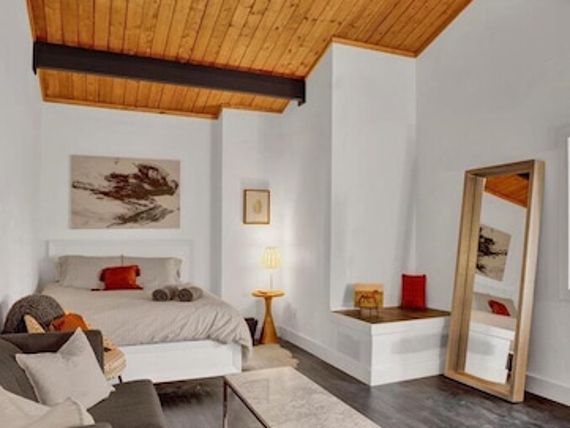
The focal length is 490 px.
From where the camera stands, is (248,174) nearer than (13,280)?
No

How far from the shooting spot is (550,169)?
3.62m

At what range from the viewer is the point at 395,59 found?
5.10 m

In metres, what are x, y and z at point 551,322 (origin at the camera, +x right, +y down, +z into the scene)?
(2.05, 0.84, 3.56)

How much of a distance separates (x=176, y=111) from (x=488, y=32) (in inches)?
156

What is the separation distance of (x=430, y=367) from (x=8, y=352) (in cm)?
329

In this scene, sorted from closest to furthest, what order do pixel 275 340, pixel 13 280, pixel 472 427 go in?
pixel 472 427, pixel 13 280, pixel 275 340

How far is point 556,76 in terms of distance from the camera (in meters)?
3.58

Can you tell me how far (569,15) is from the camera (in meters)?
3.50

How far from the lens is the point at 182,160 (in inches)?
260

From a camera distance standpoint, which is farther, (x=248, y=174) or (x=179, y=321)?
(x=248, y=174)

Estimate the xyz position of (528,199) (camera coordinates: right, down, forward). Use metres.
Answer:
(1.92, -0.11, 3.70)

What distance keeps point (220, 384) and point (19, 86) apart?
9.34 ft

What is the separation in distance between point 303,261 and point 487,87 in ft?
8.70

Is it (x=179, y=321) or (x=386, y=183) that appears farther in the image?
(x=386, y=183)

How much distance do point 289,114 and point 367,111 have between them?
1.45m

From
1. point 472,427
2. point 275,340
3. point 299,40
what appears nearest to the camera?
point 472,427

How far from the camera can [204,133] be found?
674cm

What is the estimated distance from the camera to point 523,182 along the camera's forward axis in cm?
379

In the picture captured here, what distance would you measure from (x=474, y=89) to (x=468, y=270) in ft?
5.40

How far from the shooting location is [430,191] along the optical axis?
4.84 metres

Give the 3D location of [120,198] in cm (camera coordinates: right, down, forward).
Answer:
(-201, -19, 633)

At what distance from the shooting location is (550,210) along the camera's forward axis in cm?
362
